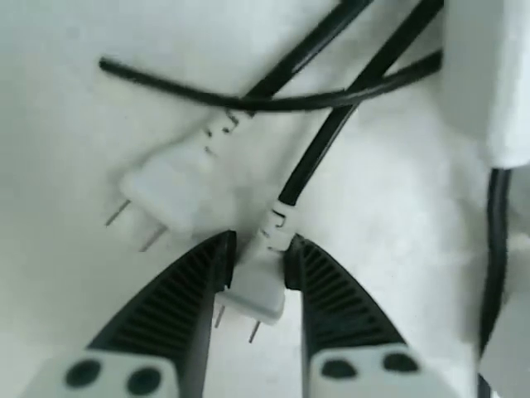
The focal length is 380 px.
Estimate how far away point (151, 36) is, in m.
0.11
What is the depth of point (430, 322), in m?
0.15
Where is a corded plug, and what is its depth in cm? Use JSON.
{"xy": [257, 292], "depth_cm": 13.1}
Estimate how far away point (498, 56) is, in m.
0.08
